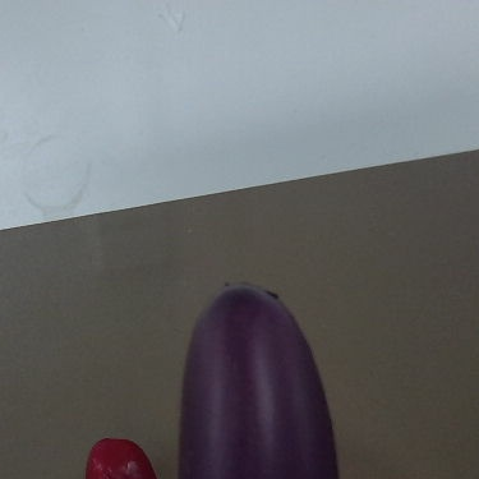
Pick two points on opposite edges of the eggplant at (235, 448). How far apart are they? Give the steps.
Physical size ≈ 3.2 cm
Opposite edges: (179, 448), (334, 448)
Size in the image = 334 - 179 = 155 px
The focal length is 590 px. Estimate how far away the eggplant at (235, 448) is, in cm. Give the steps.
Depth = focal length · physical size / size in the image = 590 · 3.2 / 155 = 12.2 cm
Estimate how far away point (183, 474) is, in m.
0.125
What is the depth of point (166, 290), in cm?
31.7
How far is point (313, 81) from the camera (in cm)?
39.9
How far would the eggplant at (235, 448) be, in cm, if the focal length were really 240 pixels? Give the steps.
Depth = focal length · physical size / size in the image = 240 · 3.2 / 155 = 5.0 cm
